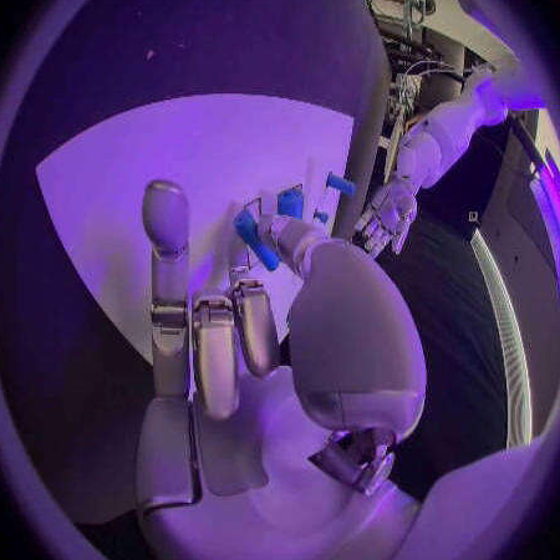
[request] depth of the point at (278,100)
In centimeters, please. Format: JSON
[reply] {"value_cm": 11.4}
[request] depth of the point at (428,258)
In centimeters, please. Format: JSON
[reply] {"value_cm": 126.5}
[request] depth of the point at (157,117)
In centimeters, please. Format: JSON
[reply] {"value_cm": 5.8}
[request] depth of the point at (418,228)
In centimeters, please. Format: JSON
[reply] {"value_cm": 149.0}
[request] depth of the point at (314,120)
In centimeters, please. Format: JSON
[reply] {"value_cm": 16.1}
